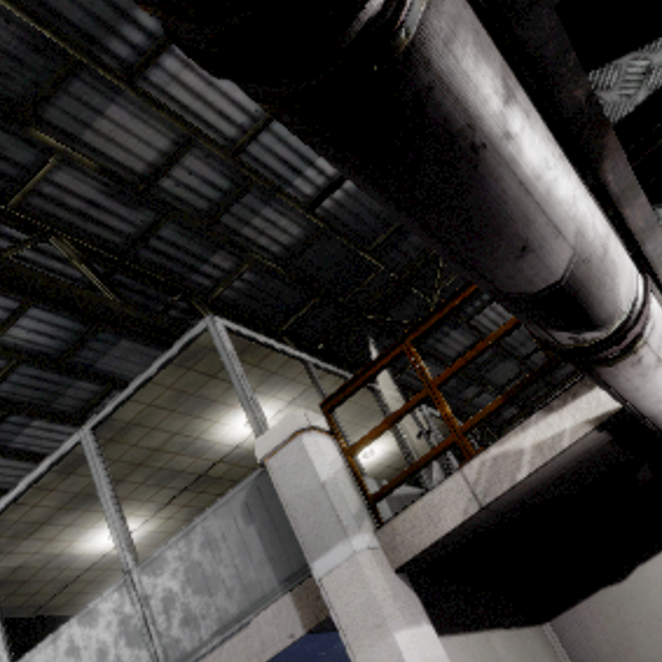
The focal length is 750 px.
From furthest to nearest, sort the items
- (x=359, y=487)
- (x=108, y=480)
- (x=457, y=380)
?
(x=457, y=380) > (x=108, y=480) > (x=359, y=487)

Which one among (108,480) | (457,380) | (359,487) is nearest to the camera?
(359,487)

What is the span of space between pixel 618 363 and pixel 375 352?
648cm

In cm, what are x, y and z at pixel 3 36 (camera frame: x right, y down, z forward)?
(-272, -248, 755)

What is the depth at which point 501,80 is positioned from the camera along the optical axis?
1795mm

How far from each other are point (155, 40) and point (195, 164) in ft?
5.00

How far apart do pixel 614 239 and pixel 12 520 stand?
28.5 feet

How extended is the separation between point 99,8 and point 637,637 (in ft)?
27.5

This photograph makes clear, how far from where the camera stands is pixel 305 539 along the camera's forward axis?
20.3 feet

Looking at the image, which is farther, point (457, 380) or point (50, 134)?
point (457, 380)

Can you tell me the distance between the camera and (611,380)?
3.31 meters

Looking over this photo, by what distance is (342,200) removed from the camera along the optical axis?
10.5 m

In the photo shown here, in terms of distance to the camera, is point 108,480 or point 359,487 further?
point 108,480

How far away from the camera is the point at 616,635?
7936 mm

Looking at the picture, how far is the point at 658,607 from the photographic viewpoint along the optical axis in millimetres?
7753

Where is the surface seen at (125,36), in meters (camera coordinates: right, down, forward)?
(-1.80, -2.68, 7.89)

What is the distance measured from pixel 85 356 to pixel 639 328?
924 cm

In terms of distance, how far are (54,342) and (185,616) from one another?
4.72 metres

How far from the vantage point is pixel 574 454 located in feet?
18.3

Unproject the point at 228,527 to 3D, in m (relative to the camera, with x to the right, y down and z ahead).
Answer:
(-0.91, 1.88, 7.15)

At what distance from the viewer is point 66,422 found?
1176 centimetres

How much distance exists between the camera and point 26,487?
9.04m
